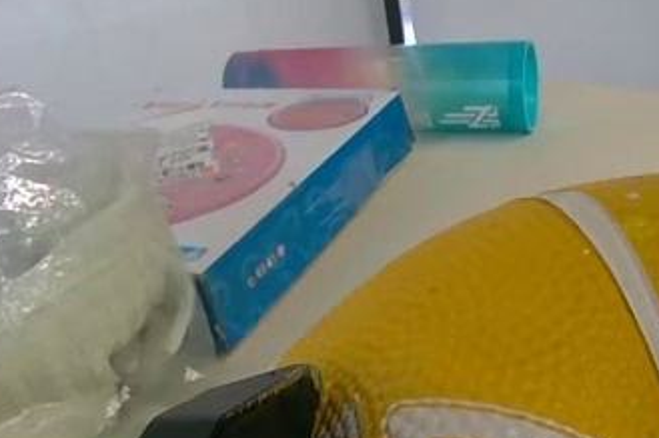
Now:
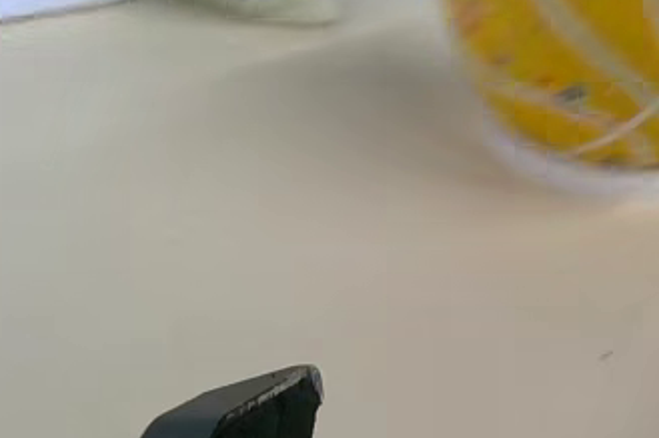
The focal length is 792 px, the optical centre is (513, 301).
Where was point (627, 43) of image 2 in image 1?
out of view
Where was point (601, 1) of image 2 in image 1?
out of view
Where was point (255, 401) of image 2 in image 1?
on the gripper
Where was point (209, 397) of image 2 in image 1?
on the gripper
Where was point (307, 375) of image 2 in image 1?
on the gripper
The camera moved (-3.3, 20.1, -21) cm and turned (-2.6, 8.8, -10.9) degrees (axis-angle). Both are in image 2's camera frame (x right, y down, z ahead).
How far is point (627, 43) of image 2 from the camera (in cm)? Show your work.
Same point in image 1: out of view, so can't triangulate
Depth by eye ≈ 30.1 cm
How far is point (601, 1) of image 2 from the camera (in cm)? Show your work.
Same point in image 1: out of view, so can't triangulate
Depth by eye ≈ 29.1 cm
